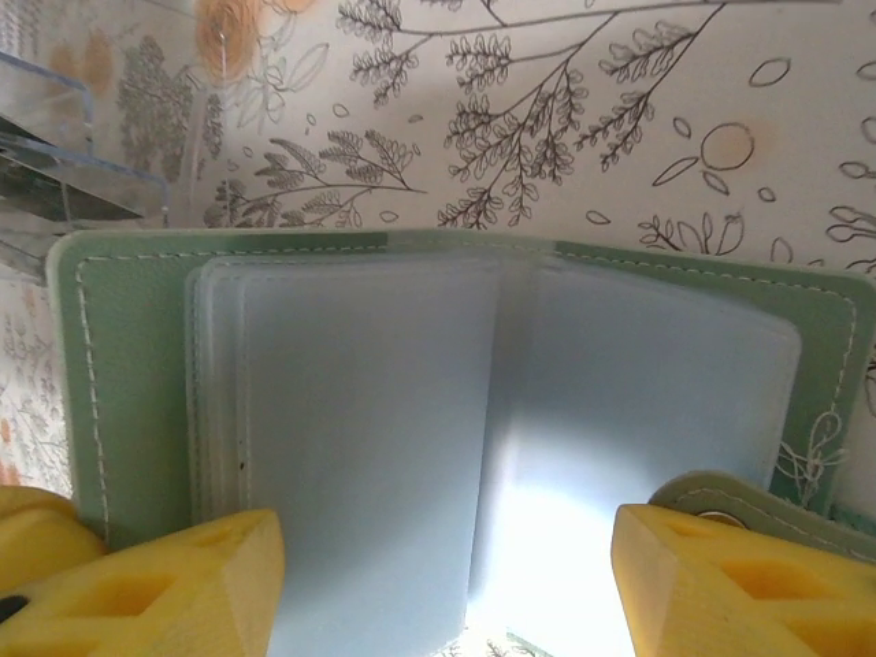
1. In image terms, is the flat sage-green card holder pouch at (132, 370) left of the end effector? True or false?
true
